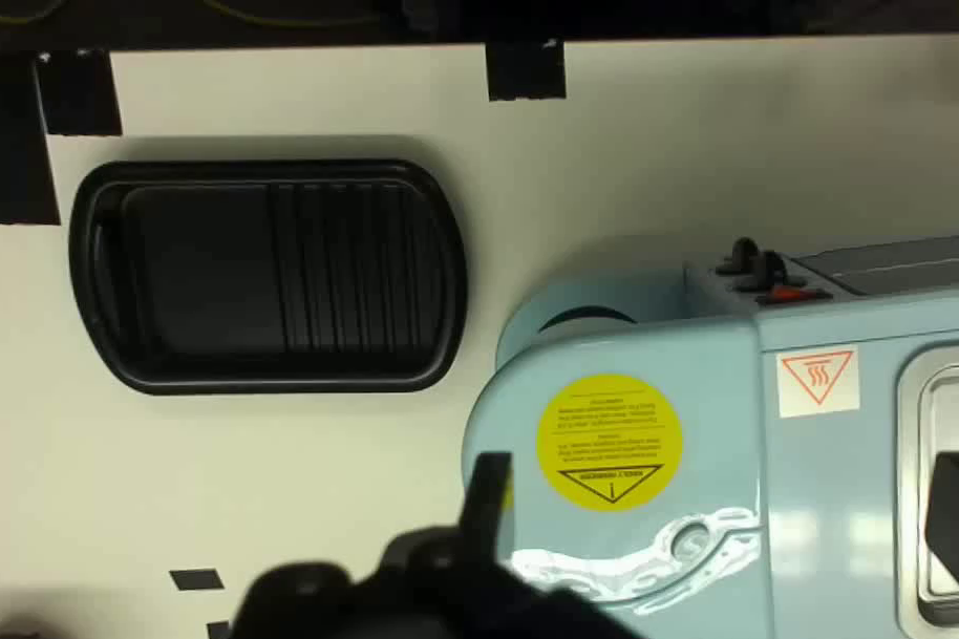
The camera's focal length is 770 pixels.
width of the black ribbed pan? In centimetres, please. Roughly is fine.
approx. 16 centimetres
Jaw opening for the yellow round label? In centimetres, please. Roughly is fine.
approx. 7 centimetres
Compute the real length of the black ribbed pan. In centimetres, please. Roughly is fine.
approx. 26 centimetres
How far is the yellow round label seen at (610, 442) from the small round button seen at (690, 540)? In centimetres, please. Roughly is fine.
approx. 6 centimetres
